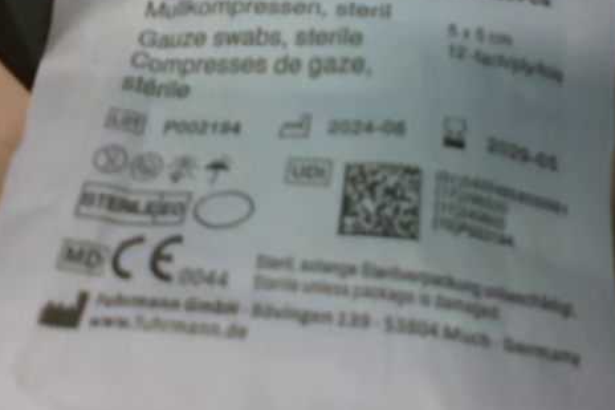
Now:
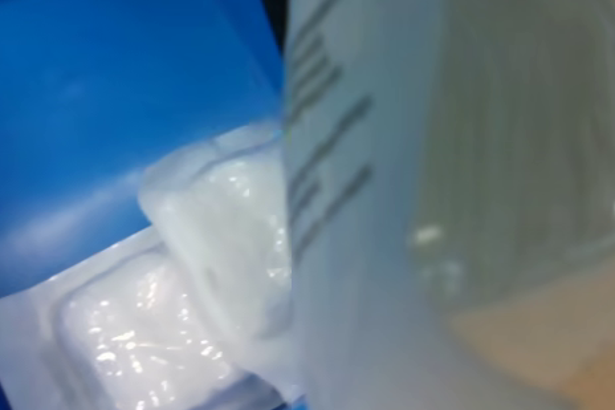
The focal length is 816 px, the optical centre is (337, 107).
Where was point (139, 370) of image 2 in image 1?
out of view
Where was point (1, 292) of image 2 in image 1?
out of view
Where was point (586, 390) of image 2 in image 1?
out of view
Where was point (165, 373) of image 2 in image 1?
out of view
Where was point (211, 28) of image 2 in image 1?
out of view
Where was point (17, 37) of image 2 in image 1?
out of view
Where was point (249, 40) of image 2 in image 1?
out of view
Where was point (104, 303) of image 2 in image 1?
out of view
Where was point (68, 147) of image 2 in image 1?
out of view
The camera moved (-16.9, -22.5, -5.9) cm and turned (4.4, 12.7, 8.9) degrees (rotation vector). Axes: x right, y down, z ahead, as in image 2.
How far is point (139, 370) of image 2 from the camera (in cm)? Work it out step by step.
In image 1: out of view, so can't triangulate
Depth ≈ 23.5 cm
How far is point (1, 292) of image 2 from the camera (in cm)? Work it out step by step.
In image 1: out of view, so can't triangulate
Depth ≈ 26.0 cm
